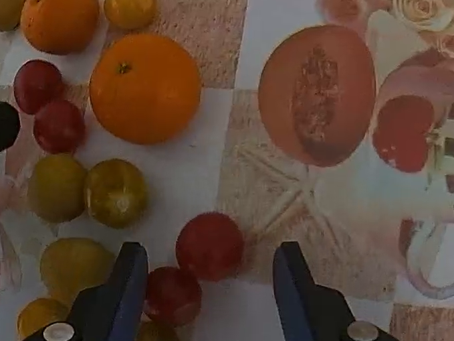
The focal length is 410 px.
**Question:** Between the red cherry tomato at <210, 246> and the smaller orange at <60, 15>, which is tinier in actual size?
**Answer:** red cherry tomato

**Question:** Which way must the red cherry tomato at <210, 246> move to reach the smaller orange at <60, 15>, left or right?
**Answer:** left

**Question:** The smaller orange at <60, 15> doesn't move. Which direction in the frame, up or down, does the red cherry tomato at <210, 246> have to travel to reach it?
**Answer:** up

